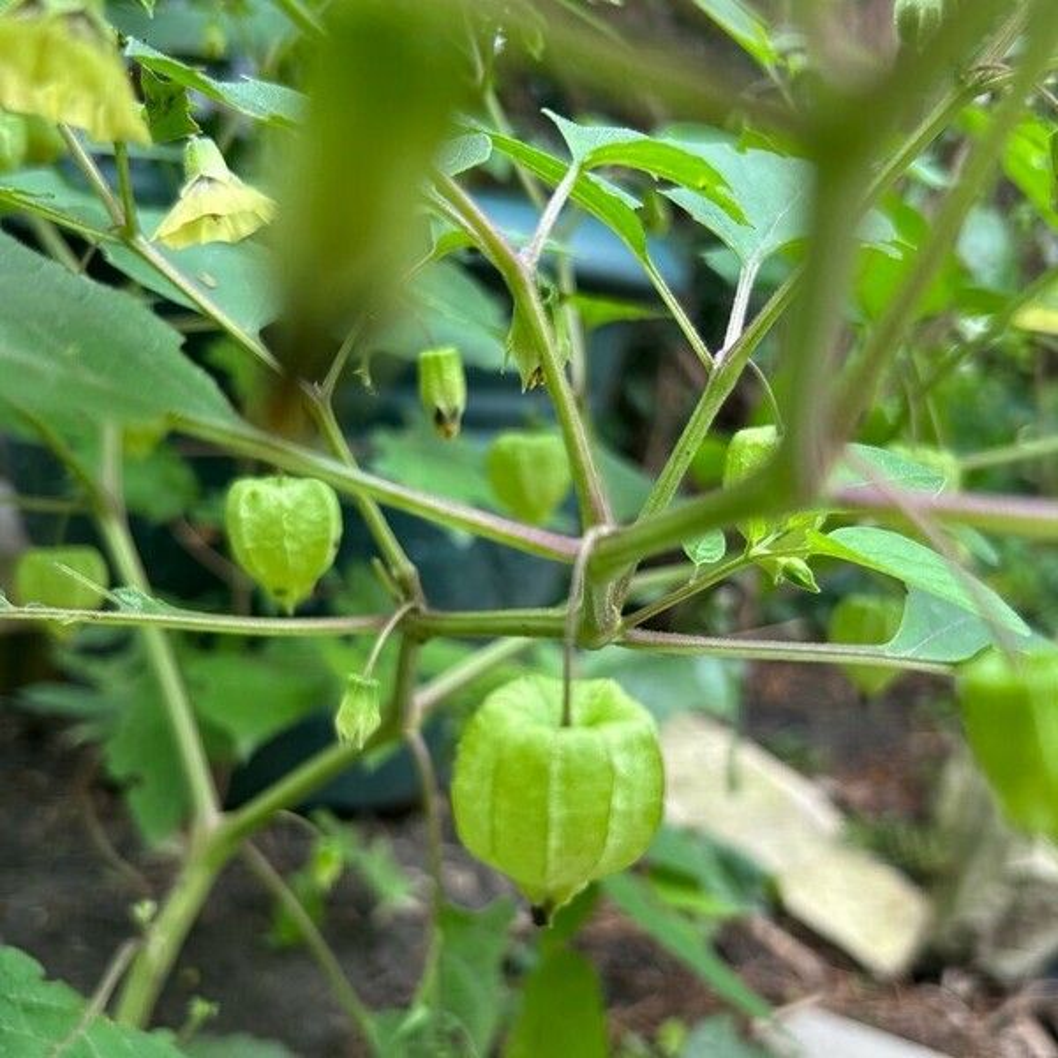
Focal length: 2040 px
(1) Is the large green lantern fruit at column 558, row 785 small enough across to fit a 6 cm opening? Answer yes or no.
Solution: Yes.
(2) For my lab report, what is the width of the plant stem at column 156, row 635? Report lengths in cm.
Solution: 0.5 cm.
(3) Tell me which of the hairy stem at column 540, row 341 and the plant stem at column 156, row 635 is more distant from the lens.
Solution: The plant stem.
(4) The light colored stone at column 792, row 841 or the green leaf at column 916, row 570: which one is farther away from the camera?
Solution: The light colored stone.
